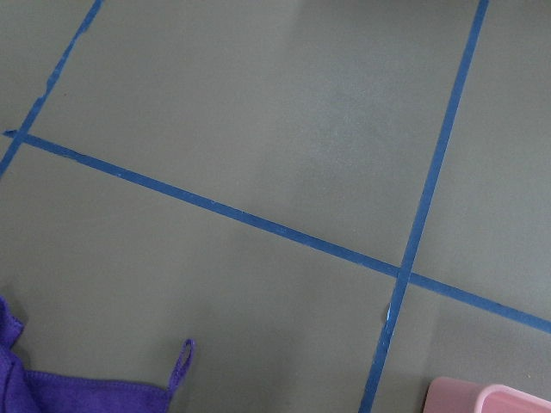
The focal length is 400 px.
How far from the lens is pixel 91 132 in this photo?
40.3cm

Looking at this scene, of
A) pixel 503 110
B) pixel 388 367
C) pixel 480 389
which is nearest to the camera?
pixel 480 389

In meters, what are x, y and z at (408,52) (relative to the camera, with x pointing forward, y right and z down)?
(0.426, 0.141, -0.164)

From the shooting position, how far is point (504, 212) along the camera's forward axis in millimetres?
382

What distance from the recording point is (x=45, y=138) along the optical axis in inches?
15.78

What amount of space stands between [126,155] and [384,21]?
0.311 metres

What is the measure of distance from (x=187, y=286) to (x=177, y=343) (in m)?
0.050

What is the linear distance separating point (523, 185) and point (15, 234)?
1.610ft

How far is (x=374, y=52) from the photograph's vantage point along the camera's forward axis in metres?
0.426

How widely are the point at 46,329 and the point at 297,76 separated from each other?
1.124 feet

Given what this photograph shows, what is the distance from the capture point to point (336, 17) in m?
0.437

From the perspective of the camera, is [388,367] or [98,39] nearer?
[388,367]

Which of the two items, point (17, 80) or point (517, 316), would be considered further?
point (17, 80)

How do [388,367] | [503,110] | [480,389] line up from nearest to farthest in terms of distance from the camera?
[480,389] → [388,367] → [503,110]

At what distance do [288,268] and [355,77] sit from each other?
21.3 centimetres

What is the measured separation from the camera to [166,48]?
1.401ft

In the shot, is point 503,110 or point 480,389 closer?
point 480,389

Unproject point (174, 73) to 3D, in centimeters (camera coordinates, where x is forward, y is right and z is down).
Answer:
(42.0, -10.8, -13.9)

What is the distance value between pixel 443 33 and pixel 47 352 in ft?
1.655

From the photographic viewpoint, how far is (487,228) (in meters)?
0.378

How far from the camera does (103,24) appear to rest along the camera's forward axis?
1.427 ft

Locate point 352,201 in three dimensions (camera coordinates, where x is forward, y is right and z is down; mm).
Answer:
(385, 73, -3)

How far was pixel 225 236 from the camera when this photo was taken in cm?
37.6
